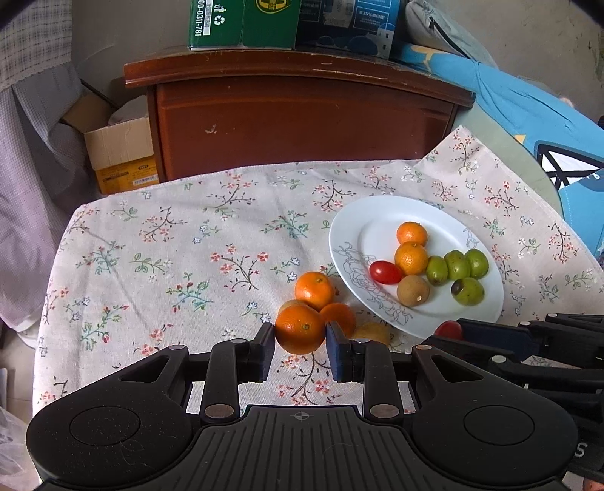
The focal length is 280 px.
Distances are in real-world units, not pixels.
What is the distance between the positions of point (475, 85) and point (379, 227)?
12.58 inches

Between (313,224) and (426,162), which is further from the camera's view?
(426,162)

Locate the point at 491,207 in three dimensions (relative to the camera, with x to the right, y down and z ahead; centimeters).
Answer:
(28.8, -8.2, 35.7)

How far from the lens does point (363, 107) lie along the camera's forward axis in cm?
33.2

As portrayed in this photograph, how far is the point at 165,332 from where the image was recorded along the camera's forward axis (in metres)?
0.20

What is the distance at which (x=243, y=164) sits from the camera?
1.135ft

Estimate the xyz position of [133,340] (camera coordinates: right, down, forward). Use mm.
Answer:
(-134, 63, 187)

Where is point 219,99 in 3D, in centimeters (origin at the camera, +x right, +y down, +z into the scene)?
(-9.4, -18.2, 27.1)

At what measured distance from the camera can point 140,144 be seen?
1.233 feet

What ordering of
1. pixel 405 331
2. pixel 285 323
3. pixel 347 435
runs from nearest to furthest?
pixel 347 435
pixel 285 323
pixel 405 331

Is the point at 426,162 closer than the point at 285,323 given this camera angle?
No

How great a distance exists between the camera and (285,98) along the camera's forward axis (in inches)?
11.61

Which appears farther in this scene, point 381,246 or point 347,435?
point 381,246

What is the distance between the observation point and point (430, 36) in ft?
1.20

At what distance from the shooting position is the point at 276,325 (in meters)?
0.15

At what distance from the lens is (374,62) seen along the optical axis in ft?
0.93

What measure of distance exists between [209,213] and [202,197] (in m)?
0.04

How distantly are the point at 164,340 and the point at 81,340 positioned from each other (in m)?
0.08

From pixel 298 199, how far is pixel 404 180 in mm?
181

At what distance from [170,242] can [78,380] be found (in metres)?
0.16

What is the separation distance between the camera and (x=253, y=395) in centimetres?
17.7

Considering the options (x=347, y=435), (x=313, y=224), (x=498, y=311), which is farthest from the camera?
(x=313, y=224)

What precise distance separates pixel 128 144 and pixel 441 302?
49.0 centimetres
